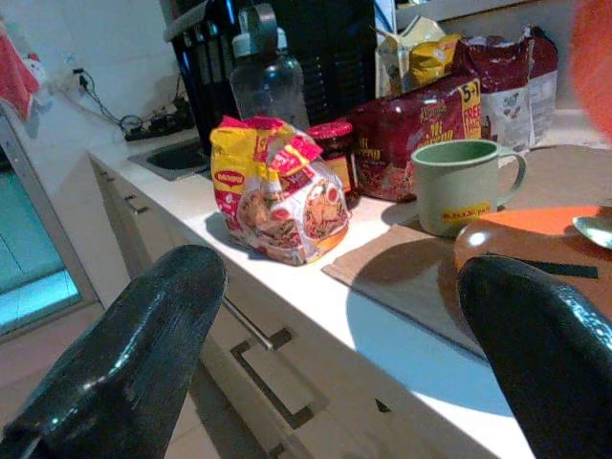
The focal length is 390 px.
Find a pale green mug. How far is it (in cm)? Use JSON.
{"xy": [458, 186], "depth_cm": 35.9}
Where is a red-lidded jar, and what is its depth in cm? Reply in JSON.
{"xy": [333, 153], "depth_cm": 47.2}
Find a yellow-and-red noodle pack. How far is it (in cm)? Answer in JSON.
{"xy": [278, 196], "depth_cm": 36.4}
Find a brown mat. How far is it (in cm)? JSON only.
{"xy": [421, 288], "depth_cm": 32.1}
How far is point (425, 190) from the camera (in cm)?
38.1
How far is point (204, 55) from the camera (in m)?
0.65
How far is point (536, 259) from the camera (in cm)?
32.9
